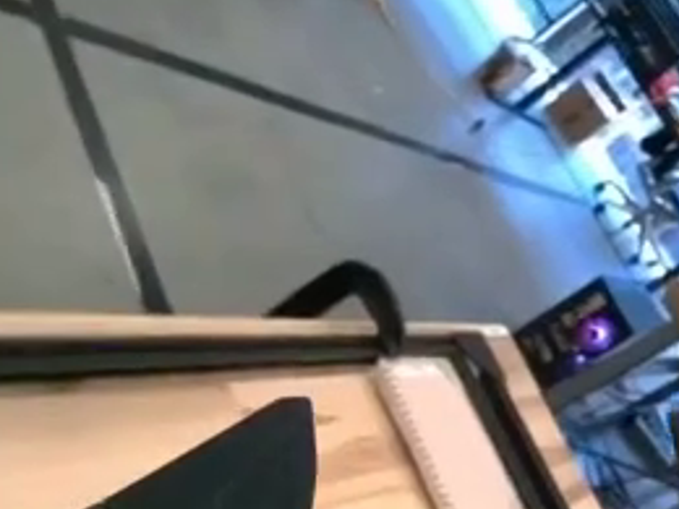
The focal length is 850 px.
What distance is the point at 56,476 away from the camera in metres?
0.479

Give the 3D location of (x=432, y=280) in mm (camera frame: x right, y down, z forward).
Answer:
(351, 97, 3123)

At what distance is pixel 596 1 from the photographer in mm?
4897

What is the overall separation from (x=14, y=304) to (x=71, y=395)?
49.22 inches

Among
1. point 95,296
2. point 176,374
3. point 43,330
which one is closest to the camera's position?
point 43,330

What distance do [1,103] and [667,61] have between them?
3766 mm

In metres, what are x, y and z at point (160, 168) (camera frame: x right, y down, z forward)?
(-0.450, -0.221, 2.299)

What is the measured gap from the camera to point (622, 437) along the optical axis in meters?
3.129

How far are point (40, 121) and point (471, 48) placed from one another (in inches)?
145.86

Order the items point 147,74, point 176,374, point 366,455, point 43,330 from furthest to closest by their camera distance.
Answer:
point 147,74
point 366,455
point 176,374
point 43,330

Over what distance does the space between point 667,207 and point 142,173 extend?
3.312m

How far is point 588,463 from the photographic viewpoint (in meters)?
2.958

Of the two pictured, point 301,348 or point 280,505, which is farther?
point 301,348

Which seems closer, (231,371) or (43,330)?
(43,330)

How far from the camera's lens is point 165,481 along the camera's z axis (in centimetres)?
8.2

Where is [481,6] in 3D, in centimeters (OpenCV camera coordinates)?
(92.3, -158.8, 539.9)

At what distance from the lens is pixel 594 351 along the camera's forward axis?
286.2 centimetres

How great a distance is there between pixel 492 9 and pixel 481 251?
234.1 cm

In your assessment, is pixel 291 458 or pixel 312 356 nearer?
pixel 291 458

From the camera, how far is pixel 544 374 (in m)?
2.950

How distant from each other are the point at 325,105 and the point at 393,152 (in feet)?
1.247

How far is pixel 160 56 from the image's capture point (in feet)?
8.630

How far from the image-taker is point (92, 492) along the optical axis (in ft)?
1.603
